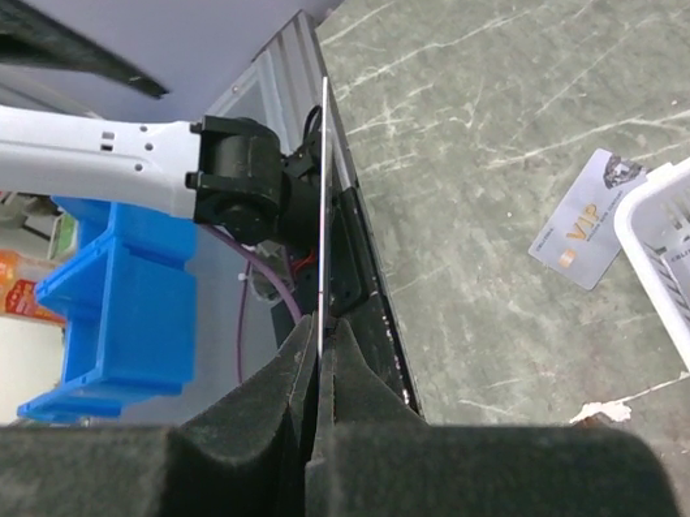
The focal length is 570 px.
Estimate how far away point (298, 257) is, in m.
0.54
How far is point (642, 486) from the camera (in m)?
0.03
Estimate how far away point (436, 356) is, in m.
0.43
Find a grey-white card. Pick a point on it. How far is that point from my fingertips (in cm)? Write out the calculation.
Where the fingertips would meet: pixel (324, 327), depth ≈ 14.9 cm
Grey-white card: pixel (576, 246), depth ≈ 37.6 cm
Ahead = object depth - fingertip depth = 37.6 - 14.9 = 22.7 cm
Right of the fingertips ≈ 15.9 cm
Down from the fingertips ≈ -2.5 cm
Total distance = sqrt(ahead^2 + right^2 + down^2) = sqrt(22.7^2 + 15.9^2 + (-2.5)^2) = 27.8 cm
